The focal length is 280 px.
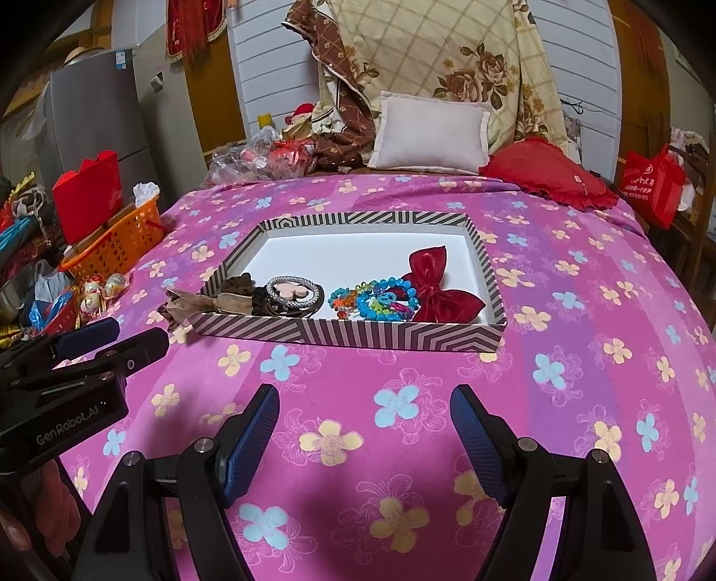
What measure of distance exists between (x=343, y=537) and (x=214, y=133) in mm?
1671

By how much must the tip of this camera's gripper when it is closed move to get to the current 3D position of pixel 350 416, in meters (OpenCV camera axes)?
(-0.009, 0.041, 0.078)

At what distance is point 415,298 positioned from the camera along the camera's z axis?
277 mm

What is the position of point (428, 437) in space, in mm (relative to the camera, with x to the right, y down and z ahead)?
(50, 89, 186)

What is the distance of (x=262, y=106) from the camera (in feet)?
3.200

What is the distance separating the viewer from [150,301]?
36.8cm

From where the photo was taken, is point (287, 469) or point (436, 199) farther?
point (436, 199)

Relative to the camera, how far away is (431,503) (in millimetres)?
150

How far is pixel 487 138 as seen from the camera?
77.0cm

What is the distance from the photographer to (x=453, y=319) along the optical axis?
0.806ft

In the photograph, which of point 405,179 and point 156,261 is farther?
point 405,179

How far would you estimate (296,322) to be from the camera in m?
0.240

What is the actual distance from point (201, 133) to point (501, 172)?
149.4 cm

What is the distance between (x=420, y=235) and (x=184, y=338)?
35.6 centimetres

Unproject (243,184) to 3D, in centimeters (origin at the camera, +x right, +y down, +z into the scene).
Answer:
(-40.1, -45.6, 80.6)

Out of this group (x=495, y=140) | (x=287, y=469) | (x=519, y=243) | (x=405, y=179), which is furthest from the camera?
(x=495, y=140)

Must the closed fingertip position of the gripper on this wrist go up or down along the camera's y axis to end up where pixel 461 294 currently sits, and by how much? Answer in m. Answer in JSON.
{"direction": "up", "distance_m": 0.058}

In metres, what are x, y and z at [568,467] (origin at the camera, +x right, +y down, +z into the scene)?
(0.067, 0.048, 0.060)

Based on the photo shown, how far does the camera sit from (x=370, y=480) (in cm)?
16.8

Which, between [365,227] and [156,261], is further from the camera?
[156,261]

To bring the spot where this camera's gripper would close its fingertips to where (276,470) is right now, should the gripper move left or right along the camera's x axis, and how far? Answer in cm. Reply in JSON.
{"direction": "left", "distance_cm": 6.4}

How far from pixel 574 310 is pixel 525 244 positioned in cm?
15.4

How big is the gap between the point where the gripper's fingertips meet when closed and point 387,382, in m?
0.102

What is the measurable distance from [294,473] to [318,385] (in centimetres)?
8.0

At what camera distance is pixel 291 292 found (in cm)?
30.4

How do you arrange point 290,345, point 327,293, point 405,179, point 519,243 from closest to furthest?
point 290,345 < point 327,293 < point 519,243 < point 405,179

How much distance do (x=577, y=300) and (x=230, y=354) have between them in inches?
16.31
